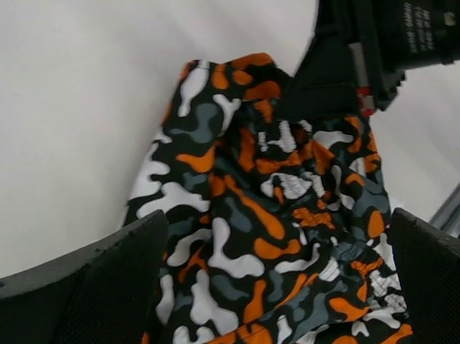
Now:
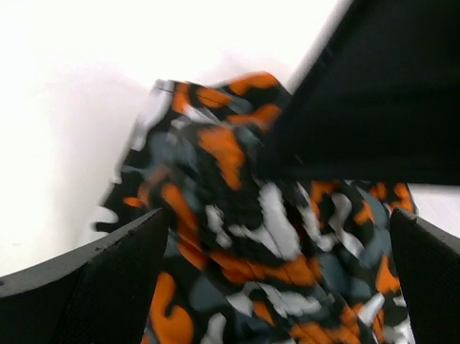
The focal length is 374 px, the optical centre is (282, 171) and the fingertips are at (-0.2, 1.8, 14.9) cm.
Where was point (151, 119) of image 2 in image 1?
[195, 92]
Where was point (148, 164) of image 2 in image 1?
[195, 128]
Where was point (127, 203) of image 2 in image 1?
[179, 160]
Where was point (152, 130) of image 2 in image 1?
[195, 100]
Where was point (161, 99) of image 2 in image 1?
[201, 76]
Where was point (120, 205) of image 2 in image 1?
[172, 160]
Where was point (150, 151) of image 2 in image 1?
[195, 118]
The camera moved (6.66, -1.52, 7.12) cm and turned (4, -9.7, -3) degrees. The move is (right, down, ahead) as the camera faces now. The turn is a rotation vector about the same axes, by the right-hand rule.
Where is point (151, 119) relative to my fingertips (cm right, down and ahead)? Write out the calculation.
In image 1: (195, 92)
Lens distortion: small
With the camera's turn undone = (195, 92) rotated by (-4, 9.7, 3) degrees = (264, 118)
Disparity in x = 264 − 151 = 113 px
Pixels from centre = 264 − 282 = -18 px
Depth = (focal length × move right − pixels from centre × move ahead) ÷ disparity = (374 × 6.66 − (-18) × 7.12) ÷ 113 = (2490.84 − (-128.16)) ÷ 113 = 2619 ÷ 113 = 23.2 cm
Right of the camera = (x − centre x) × depth ÷ focal length = (151 − 282) × 23.2 ÷ 374 = -8.1 cm
Down from the camera = (y − centre y) × depth ÷ focal length = (119 − 171) × 23.2 ÷ 374 = -3.2 cm
From the fingertips = (right, down, depth) − fingertips = (-8.1, -3.2, 23.2) − (-0.2, 1.8, 14.9) = (-7.9, -5.0, 8.3) cm
Between the fingers? no
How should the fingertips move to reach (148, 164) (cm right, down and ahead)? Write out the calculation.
In image 1: (195, 128)
Lens distortion: small
With the camera's turn undone = (195, 128) rotated by (-4, 9.7, 3) degrees = (262, 152)
Disparity in x = 262 − 148 = 114 px
Pixels from centre = 262 − 282 = -20 px
Depth = (focal length × move right − pixels from centre × move ahead) ÷ disparity = (374 × 6.66 − (-20) × 7.12) ÷ 114 = (2490.84 − (-142.4)) ÷ 114 = 2633.24 ÷ 114 = 23.1 cm
Right of the camera = (x − centre x) × depth ÷ focal length = (148 − 282) × 23.1 ÷ 374 = -8.3 cm
Down from the camera = (y − centre y) × depth ÷ focal length = (164 − 171) × 23.1 ÷ 374 = -0.4 cm
From the fingertips = (right, down, depth) − fingertips = (-8.3, -0.4, 23.1) − (-0.2, 1.8, 14.9) = (-8.1, -2.2, 8.2) cm
Between the fingers? no
